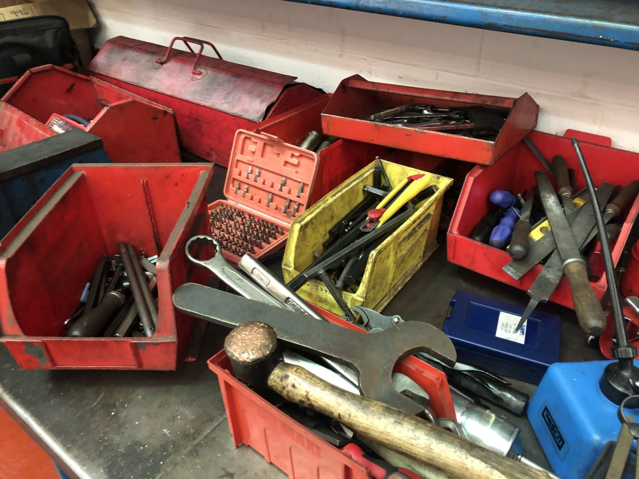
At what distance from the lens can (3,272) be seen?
62 centimetres

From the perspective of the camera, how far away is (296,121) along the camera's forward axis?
3.76 ft

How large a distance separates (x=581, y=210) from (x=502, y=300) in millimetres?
223

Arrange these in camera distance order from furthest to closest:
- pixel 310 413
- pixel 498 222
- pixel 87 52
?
1. pixel 87 52
2. pixel 498 222
3. pixel 310 413

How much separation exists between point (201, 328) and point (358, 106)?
0.71 meters

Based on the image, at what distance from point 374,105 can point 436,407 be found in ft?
2.84

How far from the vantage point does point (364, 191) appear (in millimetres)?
987

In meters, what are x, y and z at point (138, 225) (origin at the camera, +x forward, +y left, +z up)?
(0.92, 0.40, 0.03)

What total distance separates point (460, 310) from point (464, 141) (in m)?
0.33

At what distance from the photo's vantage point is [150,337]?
2.05 ft

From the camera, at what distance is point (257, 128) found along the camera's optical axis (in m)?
1.04

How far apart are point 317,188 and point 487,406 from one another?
23.1 inches

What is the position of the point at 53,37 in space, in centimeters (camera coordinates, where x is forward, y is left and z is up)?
(148, 95, 72)

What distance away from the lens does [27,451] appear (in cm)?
115

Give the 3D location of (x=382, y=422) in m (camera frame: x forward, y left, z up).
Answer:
(0.42, -0.06, -0.19)

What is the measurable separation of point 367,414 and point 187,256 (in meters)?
0.40

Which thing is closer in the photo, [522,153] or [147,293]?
[147,293]

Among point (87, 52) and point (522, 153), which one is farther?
point (87, 52)

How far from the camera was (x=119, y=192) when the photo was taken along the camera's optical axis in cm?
87

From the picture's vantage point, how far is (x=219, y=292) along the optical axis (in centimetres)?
61

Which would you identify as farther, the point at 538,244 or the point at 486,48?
the point at 486,48

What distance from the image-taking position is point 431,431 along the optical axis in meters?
0.41

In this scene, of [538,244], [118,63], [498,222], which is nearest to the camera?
[538,244]
